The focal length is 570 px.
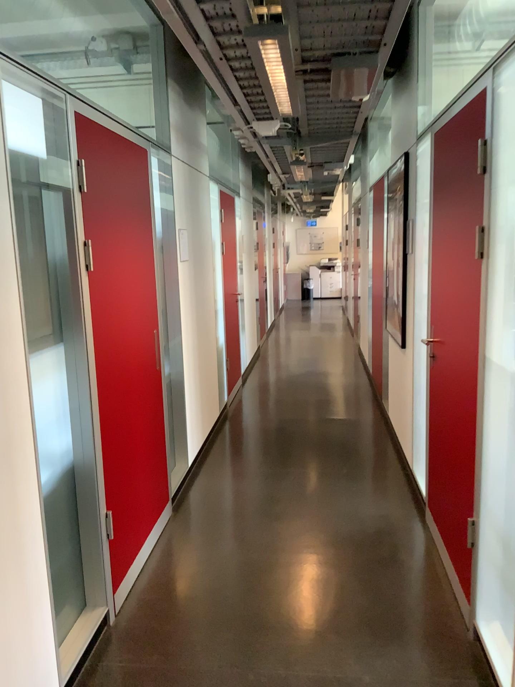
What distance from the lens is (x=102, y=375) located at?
242 centimetres

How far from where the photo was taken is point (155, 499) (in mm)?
3105

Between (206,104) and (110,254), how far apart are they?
2.42 meters

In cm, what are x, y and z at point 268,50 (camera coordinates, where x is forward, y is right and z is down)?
(215, 4, -107)

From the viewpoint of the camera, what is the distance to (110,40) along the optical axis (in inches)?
141

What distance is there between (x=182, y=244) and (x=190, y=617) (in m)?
2.32

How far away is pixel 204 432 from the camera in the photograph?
457 cm

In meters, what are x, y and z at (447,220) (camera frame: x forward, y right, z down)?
(2.59, 0.87, -0.53)

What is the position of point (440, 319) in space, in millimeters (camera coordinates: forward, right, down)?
(2732, 880, -79)

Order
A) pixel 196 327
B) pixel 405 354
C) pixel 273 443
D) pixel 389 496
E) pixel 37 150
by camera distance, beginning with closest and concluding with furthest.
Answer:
pixel 37 150 → pixel 389 496 → pixel 405 354 → pixel 196 327 → pixel 273 443

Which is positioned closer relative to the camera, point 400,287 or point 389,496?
point 389,496

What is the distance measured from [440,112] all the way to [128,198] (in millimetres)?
1537

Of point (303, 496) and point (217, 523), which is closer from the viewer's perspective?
point (217, 523)

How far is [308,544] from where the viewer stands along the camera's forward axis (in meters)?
3.02

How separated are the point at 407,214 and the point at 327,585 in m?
2.28

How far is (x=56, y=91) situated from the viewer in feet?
6.58

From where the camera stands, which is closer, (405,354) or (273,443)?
(405,354)

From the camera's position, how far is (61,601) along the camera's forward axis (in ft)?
7.06

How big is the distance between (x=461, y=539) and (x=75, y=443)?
5.29 feet

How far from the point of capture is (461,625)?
2352 millimetres

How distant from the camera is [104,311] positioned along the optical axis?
8.13 ft

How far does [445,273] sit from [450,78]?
64.0 inches

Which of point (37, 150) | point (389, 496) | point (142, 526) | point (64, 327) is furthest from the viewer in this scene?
point (389, 496)
